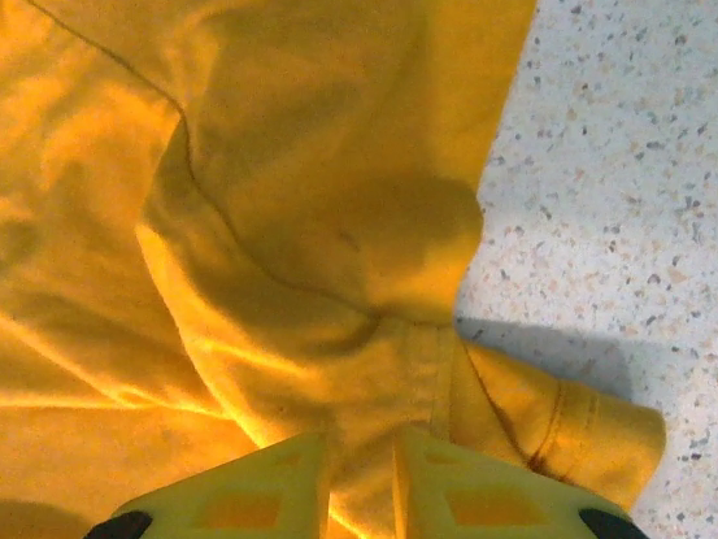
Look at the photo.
distance from pixel (558, 186) to the worktop at (636, 147): 2.5 centimeters
closest to lens, pixel (386, 483) or pixel (664, 360): pixel (386, 483)
camera-to-shirt at (260, 147) distance: 14.0 centimeters
spatial distance pixel (331, 476) to the shirt at (260, 147): 9.0 centimeters
distance between pixel (272, 421) and pixel (664, 360): 12.0 centimeters
the worktop at (636, 147) distance from viewpoint: 15.0 centimeters
pixel (331, 476) distance from lens: 13.1 centimeters
